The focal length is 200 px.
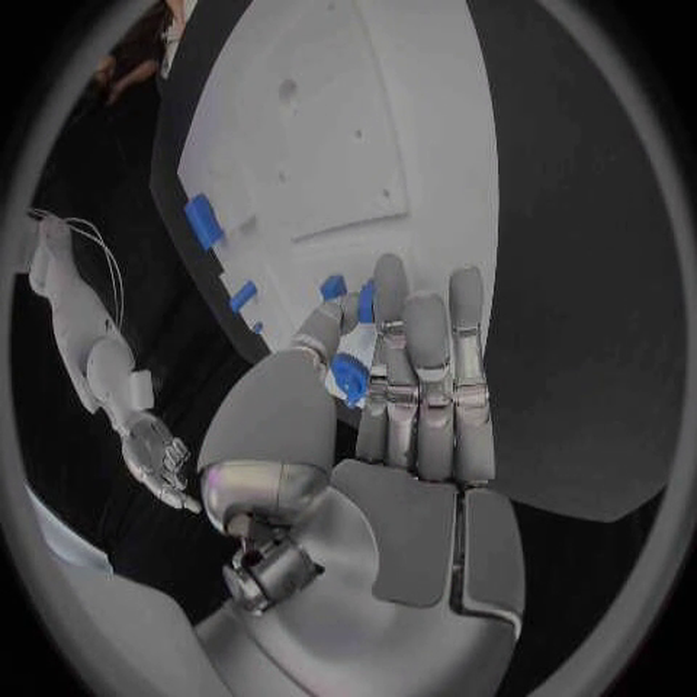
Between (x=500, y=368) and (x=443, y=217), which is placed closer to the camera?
(x=443, y=217)

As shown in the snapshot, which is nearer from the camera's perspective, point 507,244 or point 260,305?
point 507,244

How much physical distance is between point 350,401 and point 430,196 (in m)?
0.213

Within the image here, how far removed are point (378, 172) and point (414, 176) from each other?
2.1 centimetres

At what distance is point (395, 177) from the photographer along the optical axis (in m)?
0.092

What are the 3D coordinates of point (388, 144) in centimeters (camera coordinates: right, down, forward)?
(2.0, -8.7, 8.2)

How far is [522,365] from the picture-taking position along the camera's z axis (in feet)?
0.405

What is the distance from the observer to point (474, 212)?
0.086m

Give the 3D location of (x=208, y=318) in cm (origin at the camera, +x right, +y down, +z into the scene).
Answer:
(-86.5, -14.4, 100.9)

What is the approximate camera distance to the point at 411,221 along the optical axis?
0.109 metres

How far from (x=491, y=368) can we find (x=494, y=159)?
0.133 metres

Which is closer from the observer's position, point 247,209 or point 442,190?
point 442,190

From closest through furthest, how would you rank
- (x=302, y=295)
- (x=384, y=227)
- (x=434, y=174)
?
(x=434, y=174)
(x=384, y=227)
(x=302, y=295)

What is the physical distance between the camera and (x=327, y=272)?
0.171 m

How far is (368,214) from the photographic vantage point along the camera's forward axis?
0.113m

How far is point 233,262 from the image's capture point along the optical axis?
0.856 ft

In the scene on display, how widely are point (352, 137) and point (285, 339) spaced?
25.6 cm

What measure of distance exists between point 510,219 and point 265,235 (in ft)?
0.710

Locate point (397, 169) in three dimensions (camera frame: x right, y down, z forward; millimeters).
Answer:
(26, -79, 89)

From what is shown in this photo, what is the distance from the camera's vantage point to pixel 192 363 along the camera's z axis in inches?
38.42

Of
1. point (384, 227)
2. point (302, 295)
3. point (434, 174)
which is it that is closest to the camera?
point (434, 174)

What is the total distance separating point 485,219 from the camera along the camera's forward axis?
8.4 cm

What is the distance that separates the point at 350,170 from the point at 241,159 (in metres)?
0.122
